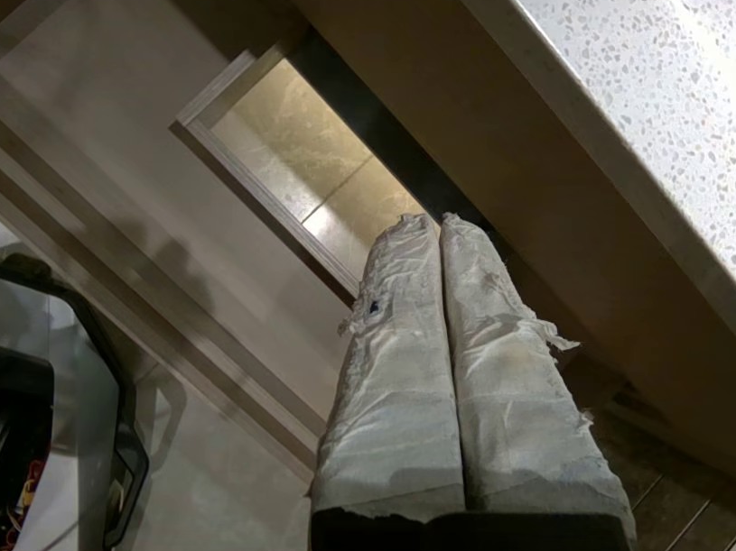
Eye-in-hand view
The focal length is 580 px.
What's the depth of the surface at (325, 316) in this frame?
84.0 cm from the camera.

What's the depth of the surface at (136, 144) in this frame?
76.2 cm from the camera.

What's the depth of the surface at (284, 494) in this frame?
114.9 cm from the camera.

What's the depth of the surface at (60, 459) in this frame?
78.8 cm from the camera.

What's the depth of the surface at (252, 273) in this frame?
81.0 cm from the camera.

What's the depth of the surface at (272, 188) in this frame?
81.4 cm from the camera.

